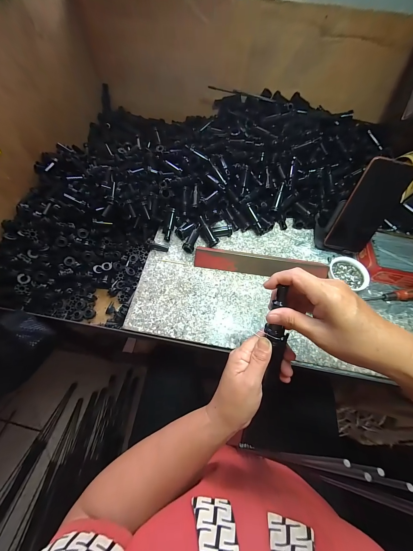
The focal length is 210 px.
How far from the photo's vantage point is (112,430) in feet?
3.123

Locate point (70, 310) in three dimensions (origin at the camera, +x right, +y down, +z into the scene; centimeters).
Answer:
(-24.5, 6.4, 38.6)

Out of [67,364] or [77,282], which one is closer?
[77,282]

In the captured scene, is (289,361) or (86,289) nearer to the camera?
(289,361)

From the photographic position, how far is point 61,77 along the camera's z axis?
458 millimetres

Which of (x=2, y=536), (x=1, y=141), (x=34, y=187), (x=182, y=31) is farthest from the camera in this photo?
(x=2, y=536)

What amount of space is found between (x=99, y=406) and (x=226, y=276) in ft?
3.189

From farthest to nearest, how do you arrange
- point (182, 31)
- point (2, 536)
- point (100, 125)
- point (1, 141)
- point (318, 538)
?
point (2, 536)
point (100, 125)
point (182, 31)
point (1, 141)
point (318, 538)

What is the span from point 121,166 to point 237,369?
1.540 feet

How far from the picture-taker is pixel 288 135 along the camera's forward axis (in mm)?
497

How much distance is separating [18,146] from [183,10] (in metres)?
0.454

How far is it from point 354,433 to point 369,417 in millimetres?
93

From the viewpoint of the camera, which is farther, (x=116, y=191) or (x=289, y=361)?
(x=116, y=191)

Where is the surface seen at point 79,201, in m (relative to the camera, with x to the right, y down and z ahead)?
(-0.252, -0.148, 0.425)

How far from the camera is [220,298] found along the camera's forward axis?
0.399m

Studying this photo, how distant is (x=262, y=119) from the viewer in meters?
0.514

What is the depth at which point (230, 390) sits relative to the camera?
9.62 inches

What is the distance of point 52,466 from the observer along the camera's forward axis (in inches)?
35.01

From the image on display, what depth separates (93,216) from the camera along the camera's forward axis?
437 mm

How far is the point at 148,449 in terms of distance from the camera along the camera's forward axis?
10.34 inches

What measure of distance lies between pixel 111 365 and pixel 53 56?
3.513 feet

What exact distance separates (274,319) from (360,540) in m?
0.207

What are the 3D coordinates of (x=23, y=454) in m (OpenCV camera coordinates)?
(-0.779, 0.760, 0.909)
